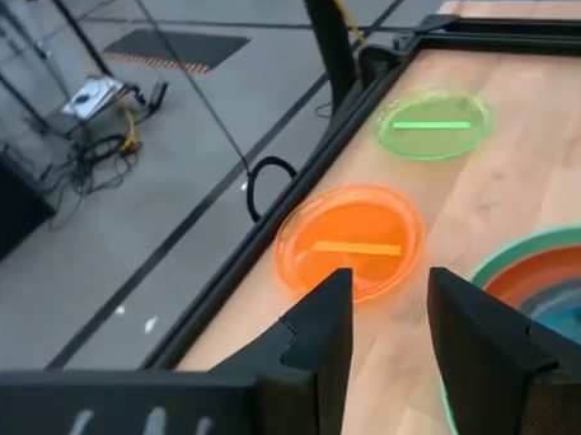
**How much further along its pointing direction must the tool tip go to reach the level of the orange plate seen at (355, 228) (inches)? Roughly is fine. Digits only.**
13

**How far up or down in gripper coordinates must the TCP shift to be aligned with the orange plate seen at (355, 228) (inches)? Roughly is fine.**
down 4

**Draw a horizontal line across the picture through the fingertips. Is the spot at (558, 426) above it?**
no

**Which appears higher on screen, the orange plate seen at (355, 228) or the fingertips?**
the orange plate seen at (355, 228)

